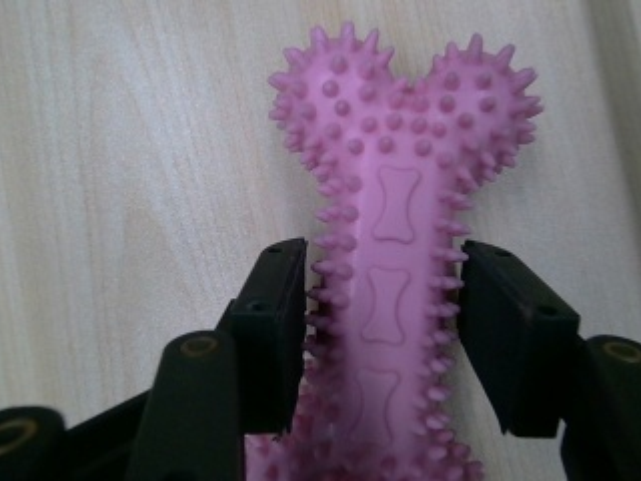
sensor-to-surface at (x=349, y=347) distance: 7.7 centimeters.
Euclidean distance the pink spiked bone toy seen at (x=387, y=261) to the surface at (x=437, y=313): 1.3 centimeters.
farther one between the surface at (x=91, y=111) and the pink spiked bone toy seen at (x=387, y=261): The surface at (x=91, y=111).
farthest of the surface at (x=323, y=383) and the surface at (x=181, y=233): The surface at (x=181, y=233).
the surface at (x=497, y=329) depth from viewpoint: 7.5 centimeters.
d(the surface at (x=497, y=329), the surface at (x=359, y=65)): 5.4 centimeters.
